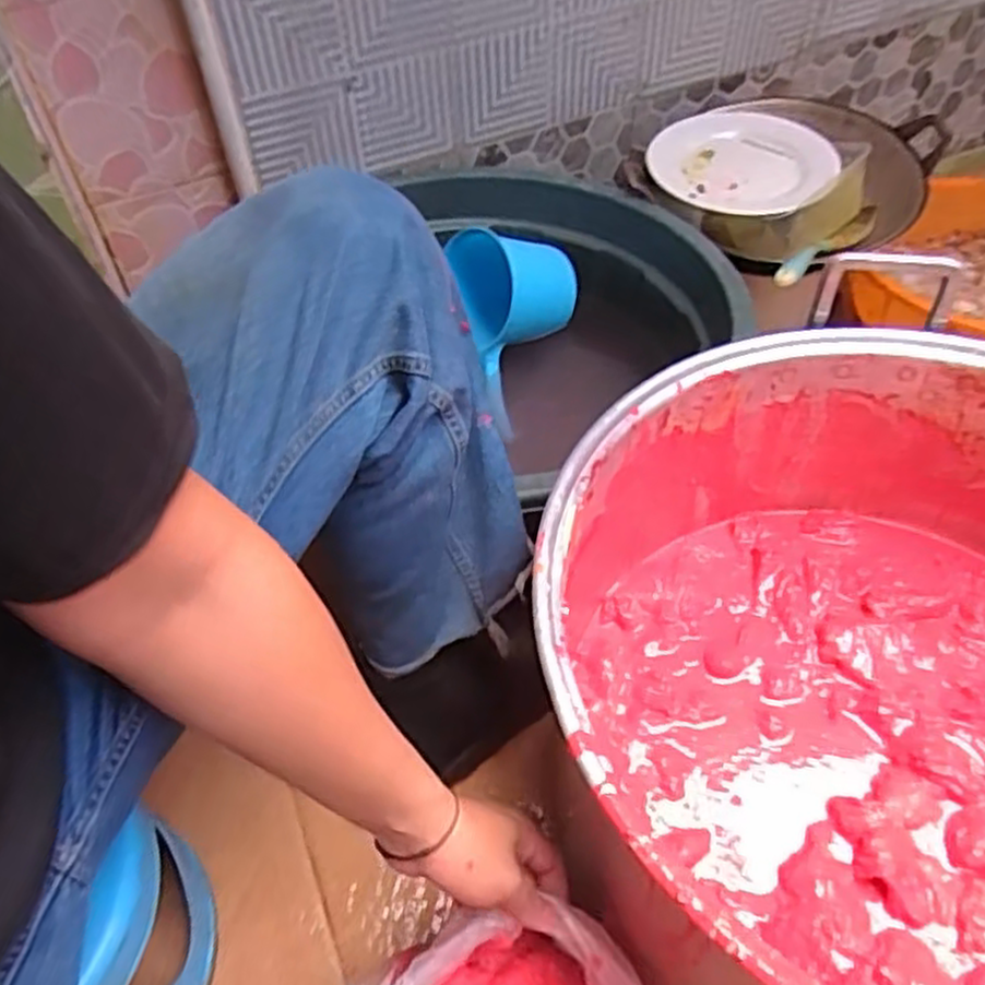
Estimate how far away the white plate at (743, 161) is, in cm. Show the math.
Edges: (648, 146), (837, 180)
Actual span ≈ 22.9 cm
Apparent span = √((837 − 648)² + (180 − 146)²) = 192 px
Focal length ≈ 830 px
Depth = focal length × actual span / apparent span = 830 × 22.9 / 192 = 99.0 cm
